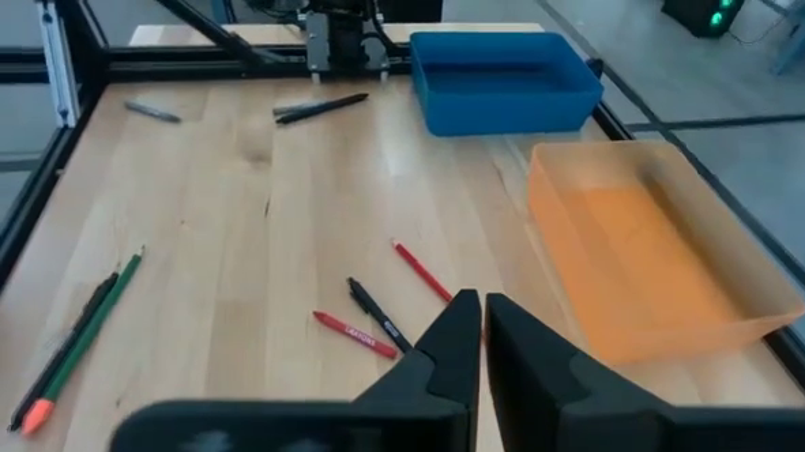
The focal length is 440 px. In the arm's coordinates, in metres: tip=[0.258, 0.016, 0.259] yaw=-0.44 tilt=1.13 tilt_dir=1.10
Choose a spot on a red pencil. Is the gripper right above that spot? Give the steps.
Red pencil: at (331, 321)
Where the gripper would land: below the picture
Offset right in the picture ~ -0.090 m
Offset up in the picture ~ 0.166 m
Picture right, in the arm's axes = (cos(yaw), sin(yaw)) = (cos(-0.44), sin(-0.44)) = (0.905, -0.426)
Picture up, in the arm's axes = (-sin(yaw), cos(yaw)) = (0.426, 0.905)
Move = offset right * picture right + offset up * picture up = -0.090 * (0.905, -0.426) + 0.166 * (0.426, 0.905) = (-0.011, 0.189) m
Goal = tip + move = (0.258, 0.016) + (-0.011, 0.189) = (0.247, 0.205) m
Distance to move = sqrt((-0.011)**2 + 0.189**2) = 0.189 m
Lined up (within 0.02 m)? 0.189 >= 0.02, so no
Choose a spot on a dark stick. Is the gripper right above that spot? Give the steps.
Dark stick: at (101, 292)
Where the gripper would land: below the picture
Offset right in the picture ~ -0.304 m
Offset up in the picture ~ 0.183 m
Picture right, in the arm's axes = (cos(yaw), sin(yaw)) = (cos(-0.44), sin(-0.44)) = (0.905, -0.426)
Picture up, in the arm's axes = (-sin(yaw), cos(yaw)) = (0.426, 0.905)
Move = offset right * picture right + offset up * picture up = -0.304 * (0.905, -0.426) + 0.183 * (0.426, 0.905) = (-0.197, 0.295) m
Goal = tip + move = (0.258, 0.016) + (-0.197, 0.295) = (0.061, 0.311) m
Distance to move = sqrt((-0.197)**2 + 0.295**2) = 0.355 m
Lined up (within 0.02 m)? 0.355 >= 0.02, so no
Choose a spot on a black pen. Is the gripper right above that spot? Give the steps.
Black pen: at (361, 297)
Where the gripper would land: below the picture
Offset right in the picture ~ -0.066 m
Offset up in the picture ~ 0.194 m
Picture right, in the arm's axes = (cos(yaw), sin(yaw)) = (cos(-0.44), sin(-0.44)) = (0.905, -0.426)
Picture up, in the arm's axes = (-sin(yaw), cos(yaw)) = (0.426, 0.905)
Move = offset right * picture right + offset up * picture up = -0.066 * (0.905, -0.426) + 0.194 * (0.426, 0.905) = (0.023, 0.204) m
Goal = tip + move = (0.258, 0.016) + (0.023, 0.204) = (0.281, 0.220) m
Distance to move = sqrt(0.023**2 + 0.204**2) = 0.205 m
Lined up (within 0.02 m)? 0.205 >= 0.02, so no
